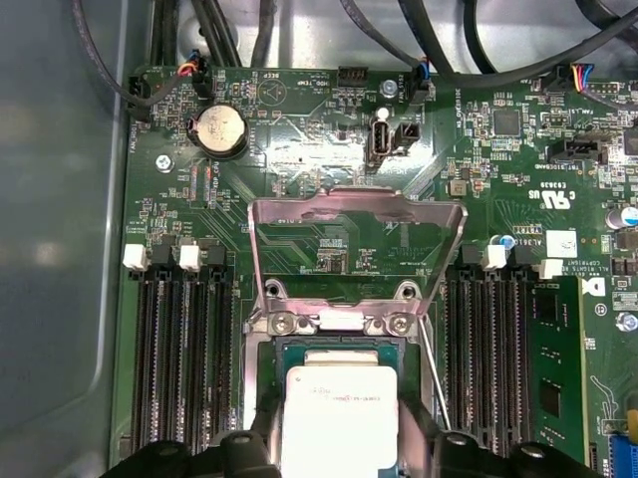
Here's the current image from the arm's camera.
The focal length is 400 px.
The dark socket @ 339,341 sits 6 in from the camera.
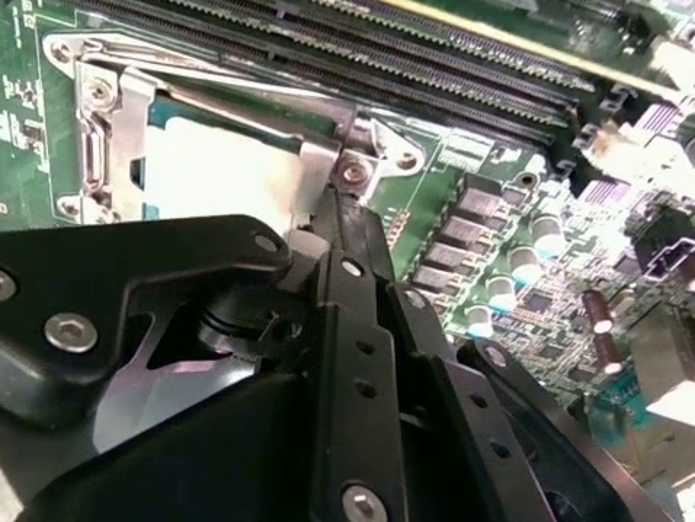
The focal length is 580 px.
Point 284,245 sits 5 in from the camera.
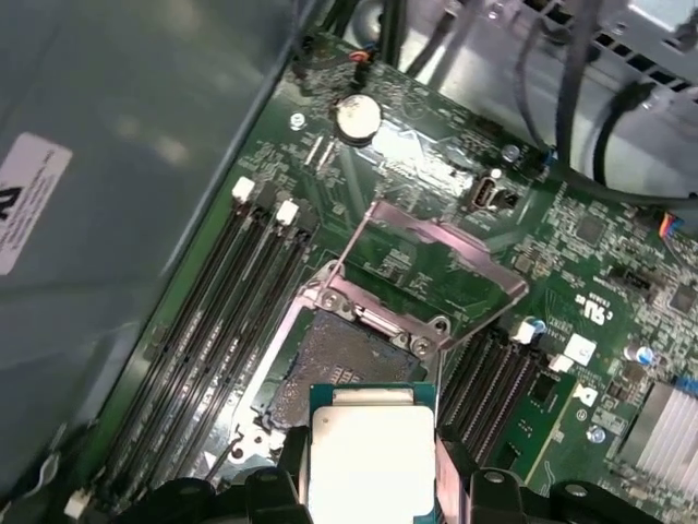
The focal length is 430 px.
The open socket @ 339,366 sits 8 in from the camera.
